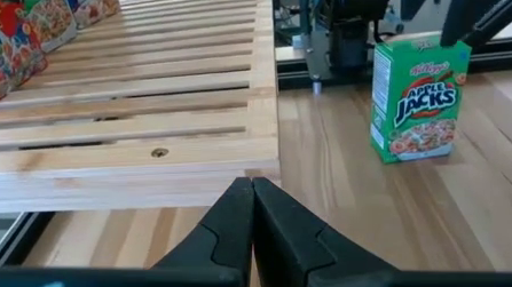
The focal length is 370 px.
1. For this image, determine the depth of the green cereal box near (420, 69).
~14 in
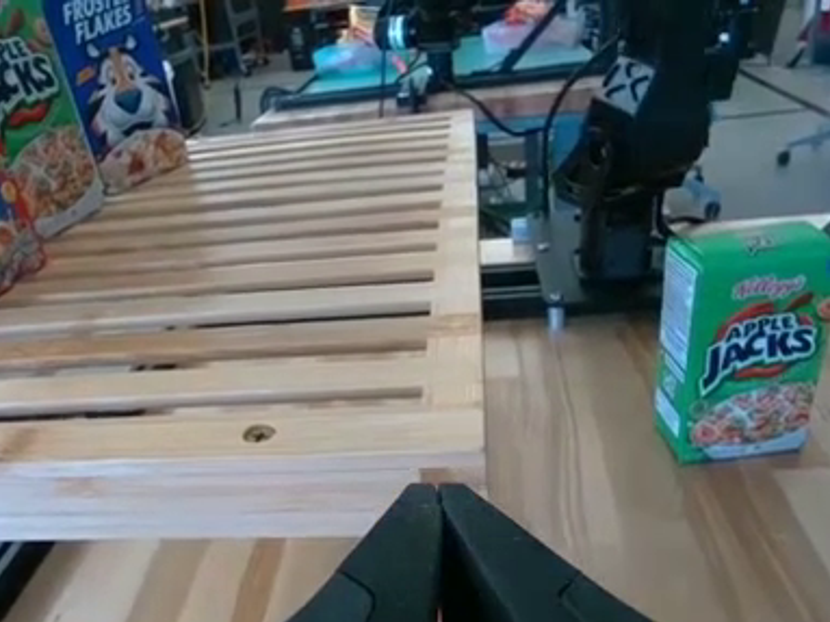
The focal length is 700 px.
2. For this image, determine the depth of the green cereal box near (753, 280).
~14 in
